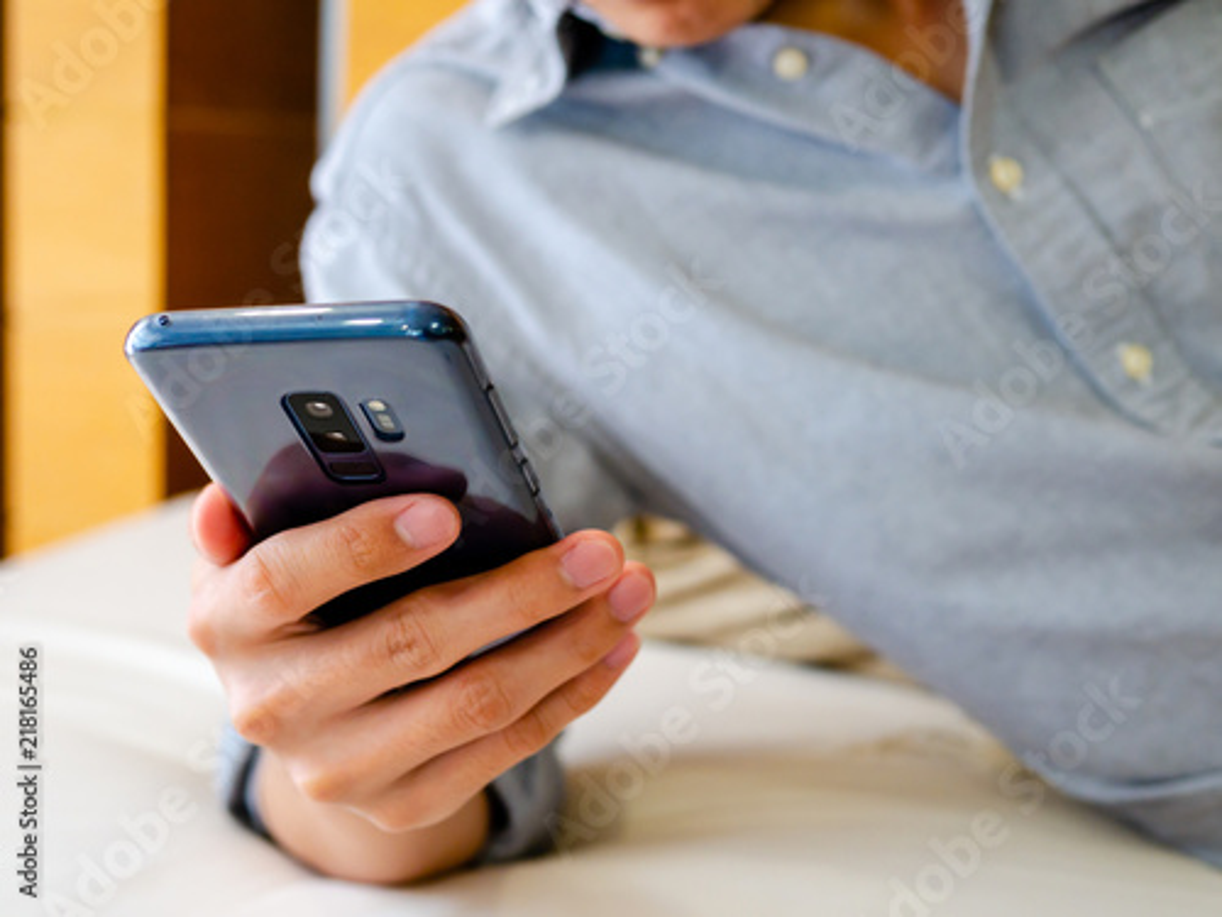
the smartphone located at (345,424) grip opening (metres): 0.07
